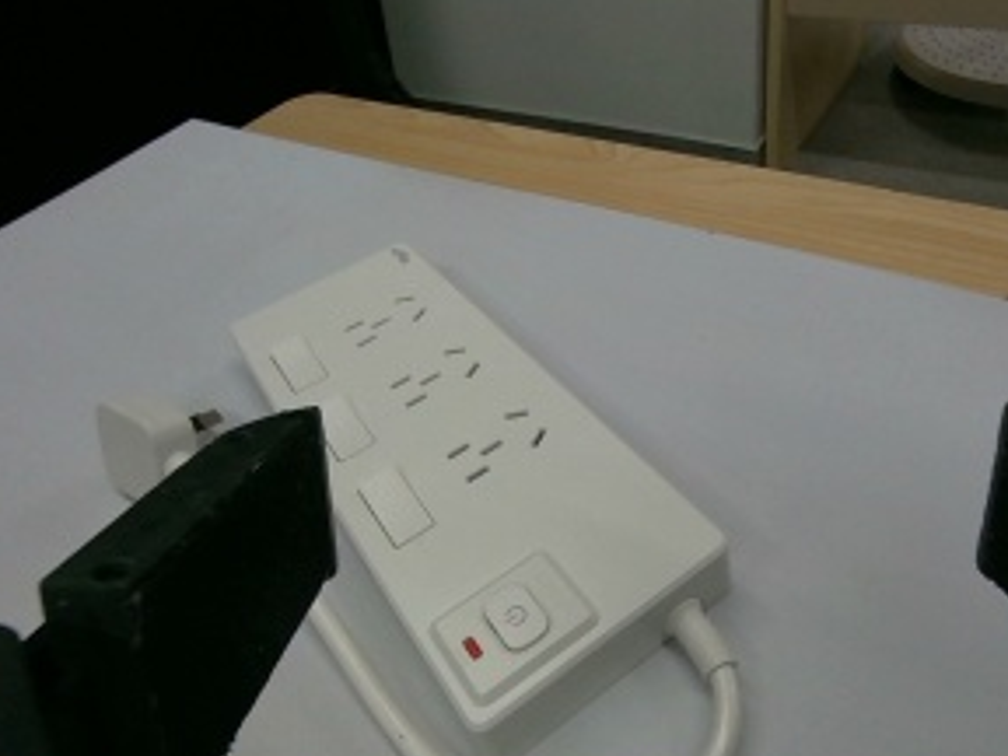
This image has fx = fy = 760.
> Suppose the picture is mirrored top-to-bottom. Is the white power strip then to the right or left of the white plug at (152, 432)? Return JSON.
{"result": "right"}
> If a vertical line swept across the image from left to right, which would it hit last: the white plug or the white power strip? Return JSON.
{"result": "the white power strip"}
